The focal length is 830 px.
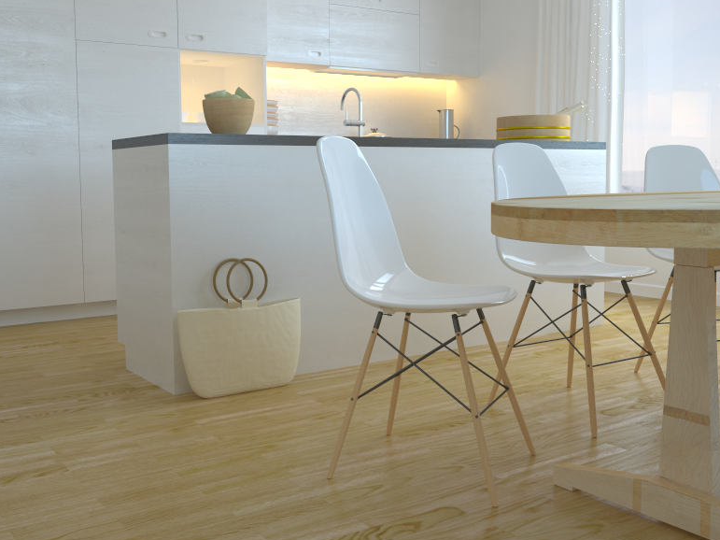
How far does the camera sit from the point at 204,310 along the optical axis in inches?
115

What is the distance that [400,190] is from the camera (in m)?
3.53

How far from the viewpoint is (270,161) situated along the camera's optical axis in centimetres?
315

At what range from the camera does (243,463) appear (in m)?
2.29

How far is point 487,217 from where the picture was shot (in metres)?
3.85

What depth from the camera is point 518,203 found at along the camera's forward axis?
5.80ft

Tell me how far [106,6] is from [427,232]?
7.58ft

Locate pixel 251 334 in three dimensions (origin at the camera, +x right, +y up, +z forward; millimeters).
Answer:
(-394, -235, 3000)

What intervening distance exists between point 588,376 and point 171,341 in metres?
1.45

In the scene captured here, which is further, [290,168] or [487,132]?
[487,132]

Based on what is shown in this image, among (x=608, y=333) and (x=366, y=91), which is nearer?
(x=608, y=333)

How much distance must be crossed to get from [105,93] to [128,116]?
178 millimetres

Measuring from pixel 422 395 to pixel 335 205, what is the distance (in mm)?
1081

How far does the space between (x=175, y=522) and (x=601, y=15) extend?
4585 millimetres

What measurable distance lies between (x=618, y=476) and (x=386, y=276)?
0.81m

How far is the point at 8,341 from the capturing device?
4002 millimetres

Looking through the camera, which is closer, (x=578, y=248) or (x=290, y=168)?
(x=578, y=248)

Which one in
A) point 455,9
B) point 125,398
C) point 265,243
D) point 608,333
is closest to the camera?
point 125,398

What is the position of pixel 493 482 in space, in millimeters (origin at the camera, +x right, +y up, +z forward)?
(318, -507, 2011)

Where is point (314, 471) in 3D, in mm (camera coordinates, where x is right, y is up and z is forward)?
(-124, -539, 2236)

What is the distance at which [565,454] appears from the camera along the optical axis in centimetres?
237

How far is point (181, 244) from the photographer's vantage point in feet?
9.74

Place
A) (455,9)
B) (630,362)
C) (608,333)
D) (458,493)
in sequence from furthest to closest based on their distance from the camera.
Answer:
(455,9), (608,333), (630,362), (458,493)
